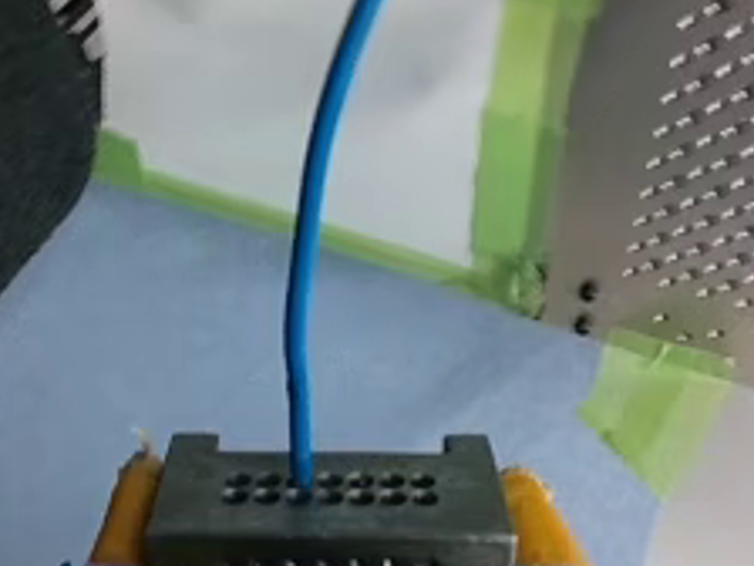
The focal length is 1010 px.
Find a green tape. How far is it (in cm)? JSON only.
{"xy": [661, 382], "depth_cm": 61.1}
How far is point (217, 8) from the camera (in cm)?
56.7
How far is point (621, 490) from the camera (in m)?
0.802
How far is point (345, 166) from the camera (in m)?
0.606
